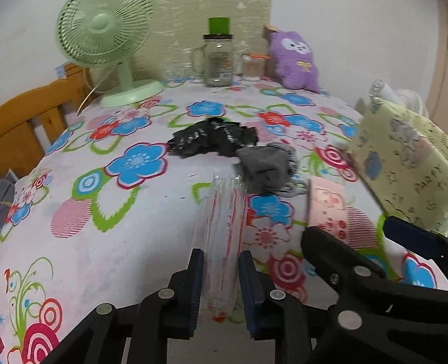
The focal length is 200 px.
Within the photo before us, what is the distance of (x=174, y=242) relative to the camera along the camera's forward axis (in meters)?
0.15

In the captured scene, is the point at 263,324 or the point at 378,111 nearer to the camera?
the point at 263,324

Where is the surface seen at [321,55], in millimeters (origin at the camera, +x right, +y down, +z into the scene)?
(347, -463, 571)

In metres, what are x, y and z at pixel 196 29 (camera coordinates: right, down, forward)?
(-0.076, -0.451, 0.473)

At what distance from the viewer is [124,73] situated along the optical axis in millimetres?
412

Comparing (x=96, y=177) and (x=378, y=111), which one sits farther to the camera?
(x=96, y=177)

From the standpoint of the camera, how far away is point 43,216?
16.8 cm

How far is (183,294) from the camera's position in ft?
0.23

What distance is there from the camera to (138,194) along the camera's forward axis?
0.640ft

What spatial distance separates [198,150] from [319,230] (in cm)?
18.5

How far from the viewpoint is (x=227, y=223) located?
0.422ft

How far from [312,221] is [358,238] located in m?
0.05

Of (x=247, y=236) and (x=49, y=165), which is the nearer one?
(x=247, y=236)

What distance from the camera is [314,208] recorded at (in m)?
0.17

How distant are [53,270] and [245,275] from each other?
0.17 metres

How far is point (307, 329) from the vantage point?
0.05 metres

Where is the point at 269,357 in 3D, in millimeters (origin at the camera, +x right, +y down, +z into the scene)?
(30, 108, 89)

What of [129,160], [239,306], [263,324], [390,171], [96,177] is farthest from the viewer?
[129,160]

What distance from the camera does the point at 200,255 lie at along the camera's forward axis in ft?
0.34

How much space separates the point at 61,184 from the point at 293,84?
21.89 inches

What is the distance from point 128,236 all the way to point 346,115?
0.47m

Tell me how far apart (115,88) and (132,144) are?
33.3cm

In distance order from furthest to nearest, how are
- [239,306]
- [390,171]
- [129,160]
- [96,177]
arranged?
[129,160] > [96,177] > [390,171] > [239,306]
